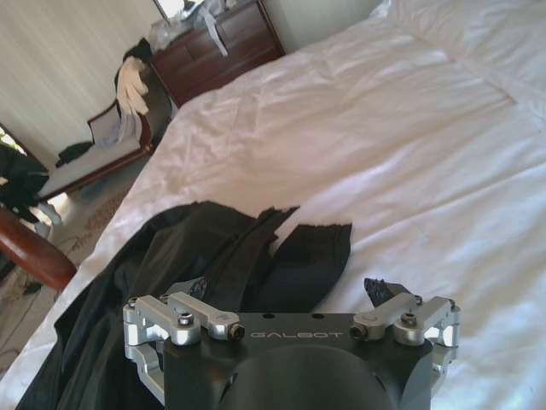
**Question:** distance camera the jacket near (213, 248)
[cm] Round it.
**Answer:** Its depth is about 41 centimeters.

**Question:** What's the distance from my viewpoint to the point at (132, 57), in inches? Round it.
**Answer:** It's about 116 inches away.

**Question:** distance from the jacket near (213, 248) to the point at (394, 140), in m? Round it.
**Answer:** About 0.42 meters, straight-line.

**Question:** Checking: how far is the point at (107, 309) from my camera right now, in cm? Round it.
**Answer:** The camera is 53 centimeters from the point at (107, 309).

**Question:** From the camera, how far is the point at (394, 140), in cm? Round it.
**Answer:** Approximately 63 centimeters.

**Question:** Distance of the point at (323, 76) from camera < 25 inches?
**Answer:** no

